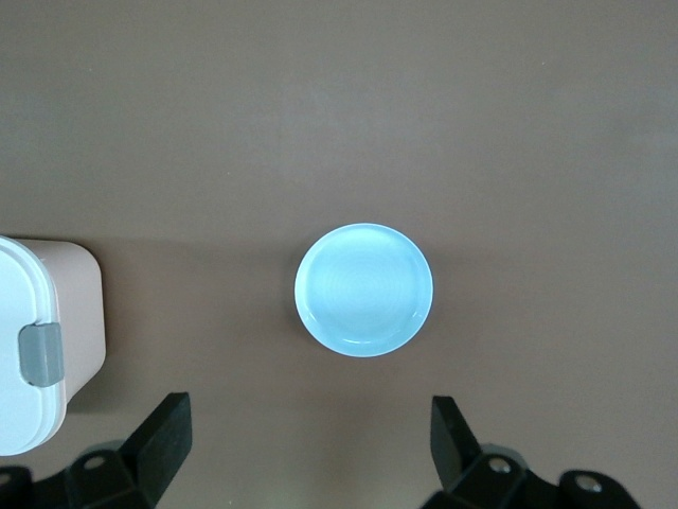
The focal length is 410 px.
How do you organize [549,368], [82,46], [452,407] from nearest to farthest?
[452,407], [82,46], [549,368]

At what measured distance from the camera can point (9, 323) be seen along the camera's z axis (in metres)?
0.410

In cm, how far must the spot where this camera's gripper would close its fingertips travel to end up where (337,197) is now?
40.4

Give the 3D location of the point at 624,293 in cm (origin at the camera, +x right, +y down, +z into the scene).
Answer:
(39.8, 5.2, 57.2)

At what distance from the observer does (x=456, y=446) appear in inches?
4.53

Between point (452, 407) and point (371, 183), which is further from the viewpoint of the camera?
point (371, 183)

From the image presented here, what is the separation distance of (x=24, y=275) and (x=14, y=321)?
5.0 cm

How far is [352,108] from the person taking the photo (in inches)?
20.62

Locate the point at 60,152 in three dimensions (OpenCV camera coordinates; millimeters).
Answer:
(-366, -136, 529)

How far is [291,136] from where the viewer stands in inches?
20.84

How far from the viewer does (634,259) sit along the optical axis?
0.563 m

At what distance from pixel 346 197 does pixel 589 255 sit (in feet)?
1.129

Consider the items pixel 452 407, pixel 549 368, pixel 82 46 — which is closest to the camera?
pixel 452 407

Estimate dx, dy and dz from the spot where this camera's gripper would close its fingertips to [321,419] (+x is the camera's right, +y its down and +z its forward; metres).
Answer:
(-0.019, 0.181, 0.439)

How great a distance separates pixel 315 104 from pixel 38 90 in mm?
351

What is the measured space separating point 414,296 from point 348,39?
343 mm

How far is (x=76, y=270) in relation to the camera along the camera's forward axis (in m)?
0.487

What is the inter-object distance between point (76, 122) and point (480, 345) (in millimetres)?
619

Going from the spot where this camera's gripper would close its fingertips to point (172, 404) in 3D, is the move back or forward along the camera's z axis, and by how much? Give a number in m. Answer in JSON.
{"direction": "back", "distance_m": 0.025}

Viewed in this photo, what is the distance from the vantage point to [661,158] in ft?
1.766

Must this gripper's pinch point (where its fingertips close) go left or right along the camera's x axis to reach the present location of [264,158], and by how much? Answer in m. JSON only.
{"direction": "left", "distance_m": 0.090}

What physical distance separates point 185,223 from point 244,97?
7.15 inches

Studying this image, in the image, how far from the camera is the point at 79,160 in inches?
20.92

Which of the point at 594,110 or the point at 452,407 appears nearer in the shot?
the point at 452,407

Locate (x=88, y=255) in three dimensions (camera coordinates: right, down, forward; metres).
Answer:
(-0.333, -0.002, 0.535)

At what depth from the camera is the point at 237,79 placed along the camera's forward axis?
0.516 meters

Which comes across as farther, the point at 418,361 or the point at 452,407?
the point at 418,361
